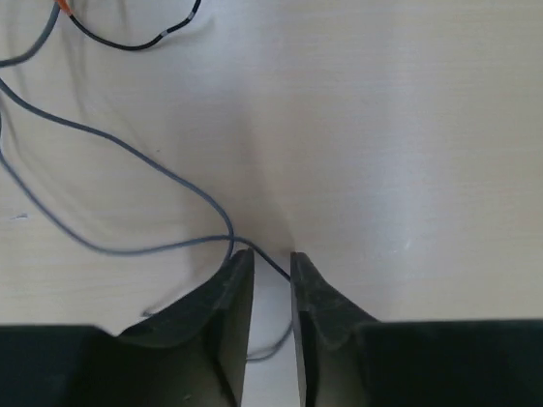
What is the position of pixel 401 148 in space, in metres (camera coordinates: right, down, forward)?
(0.049, -0.021, 0.143)

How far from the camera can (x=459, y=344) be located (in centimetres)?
3.2

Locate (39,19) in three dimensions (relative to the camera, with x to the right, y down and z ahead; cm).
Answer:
(-7.7, -6.1, 13.0)

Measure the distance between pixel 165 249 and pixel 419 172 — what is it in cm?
10.5

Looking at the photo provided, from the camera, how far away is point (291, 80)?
136 mm

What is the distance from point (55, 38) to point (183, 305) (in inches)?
4.09

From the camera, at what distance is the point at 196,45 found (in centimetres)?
13.2

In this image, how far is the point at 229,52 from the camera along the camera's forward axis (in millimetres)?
133

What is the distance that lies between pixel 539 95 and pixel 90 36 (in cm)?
16.2

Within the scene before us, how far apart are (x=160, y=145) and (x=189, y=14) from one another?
46 millimetres

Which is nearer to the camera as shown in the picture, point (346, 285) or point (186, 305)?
point (186, 305)

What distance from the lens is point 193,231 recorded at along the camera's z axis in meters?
0.15

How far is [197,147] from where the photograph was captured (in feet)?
0.47

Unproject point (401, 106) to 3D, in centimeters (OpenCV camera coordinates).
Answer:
(4.8, -3.6, 13.9)

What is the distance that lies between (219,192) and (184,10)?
64 millimetres

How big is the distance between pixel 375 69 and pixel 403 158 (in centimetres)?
3.5

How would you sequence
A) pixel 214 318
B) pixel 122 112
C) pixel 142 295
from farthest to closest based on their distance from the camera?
pixel 142 295
pixel 122 112
pixel 214 318

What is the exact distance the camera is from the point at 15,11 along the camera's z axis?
12.9cm

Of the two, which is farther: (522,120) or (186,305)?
(522,120)

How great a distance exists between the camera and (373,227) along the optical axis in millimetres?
152

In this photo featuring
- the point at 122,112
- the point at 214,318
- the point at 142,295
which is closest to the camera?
the point at 214,318

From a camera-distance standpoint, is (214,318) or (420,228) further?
(420,228)

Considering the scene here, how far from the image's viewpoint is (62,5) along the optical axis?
0.12 m
